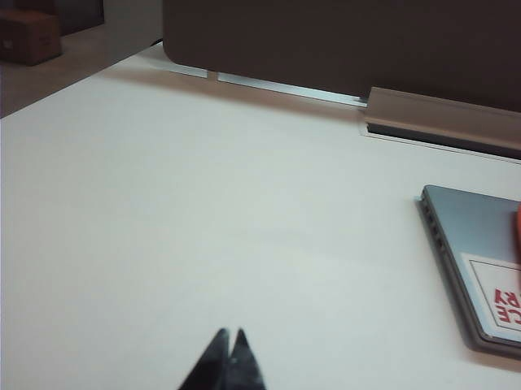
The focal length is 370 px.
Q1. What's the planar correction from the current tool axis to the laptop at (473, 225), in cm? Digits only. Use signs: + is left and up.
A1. -22.8, -14.2

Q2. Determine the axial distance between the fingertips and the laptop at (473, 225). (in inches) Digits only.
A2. 10.7

